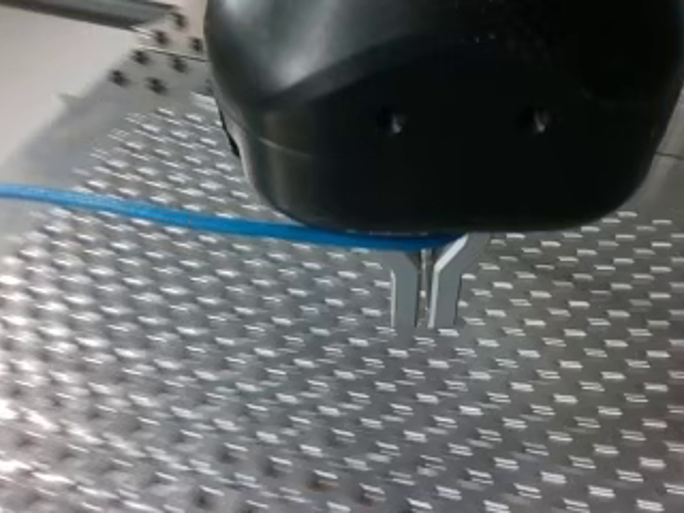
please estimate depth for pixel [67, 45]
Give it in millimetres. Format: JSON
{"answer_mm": 537}

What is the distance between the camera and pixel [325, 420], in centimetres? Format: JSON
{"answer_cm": 28.3}

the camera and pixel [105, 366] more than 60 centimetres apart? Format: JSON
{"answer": false}

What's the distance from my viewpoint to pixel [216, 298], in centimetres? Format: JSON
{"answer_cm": 32.9}

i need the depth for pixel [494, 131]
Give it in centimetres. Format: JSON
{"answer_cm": 7.9}

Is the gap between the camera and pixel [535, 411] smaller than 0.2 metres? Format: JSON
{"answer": false}

